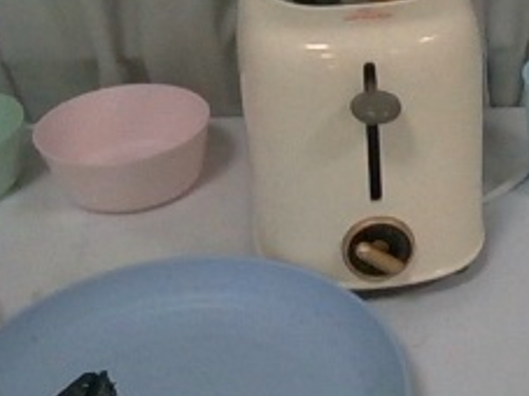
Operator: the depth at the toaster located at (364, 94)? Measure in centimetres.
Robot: 45.7 cm.
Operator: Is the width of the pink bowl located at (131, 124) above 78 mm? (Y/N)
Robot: Y.
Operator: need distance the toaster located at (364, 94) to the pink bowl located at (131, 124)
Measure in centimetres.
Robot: 28.4 cm.
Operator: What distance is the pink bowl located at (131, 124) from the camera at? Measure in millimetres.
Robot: 682 mm.
